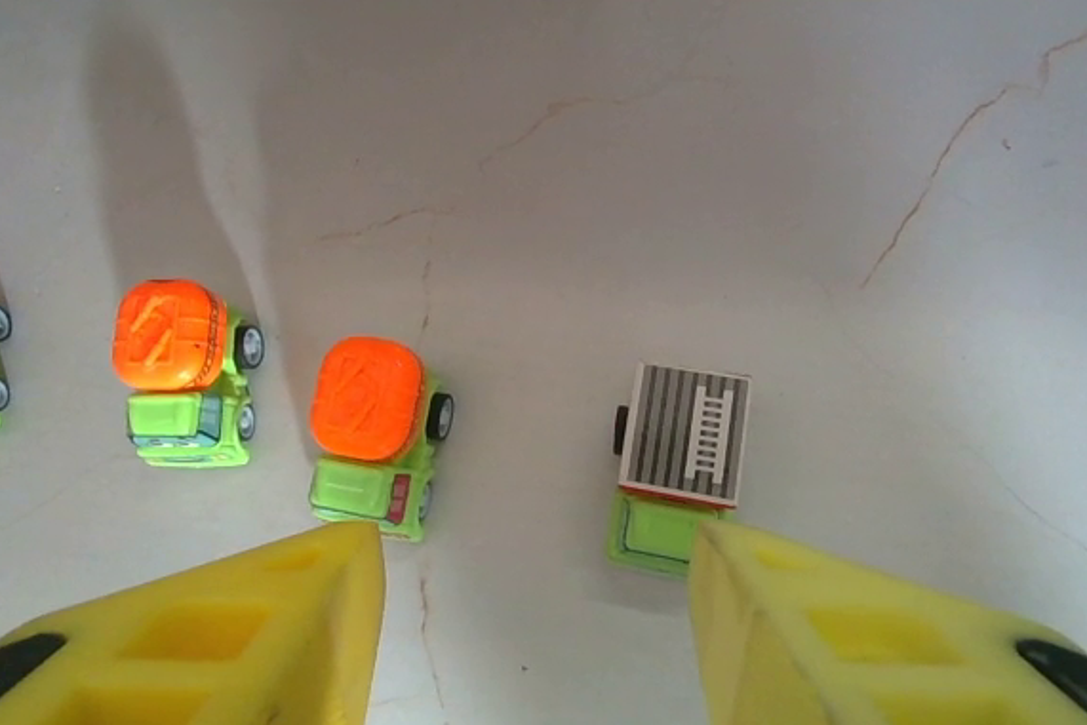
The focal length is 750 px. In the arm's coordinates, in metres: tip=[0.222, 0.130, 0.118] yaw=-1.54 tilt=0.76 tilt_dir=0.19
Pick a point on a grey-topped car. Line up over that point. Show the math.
Grey-topped car: at (684, 451)
Spot straight below the gripper: (597, 534)
Error right in the picture ≈ 0.022 m
Error up in the picture ≈ 0.018 m
Picture right, in the arm's axes = (cos(yaw), sin(yaw)) = (cos(-1.54), sin(-1.54)) = (0.031, -1.000)
Picture up, in the arm's axes = (-sin(yaw), cos(yaw)) = (1.000, 0.031)
Move = error right × picture right + error up × picture up = 0.022 × (0.031, -1.000) + 0.018 × (1.000, 0.031) = (0.019, -0.021) m
Goal = tip + move = (0.222, 0.130) + (0.019, -0.021) = (0.241, 0.109) m
Distance to move = √(0.019² + (-0.021)²) = 0.028 m
Lined up before the move (within 0.02 m)? 0.028 ≥ 0.02, so no
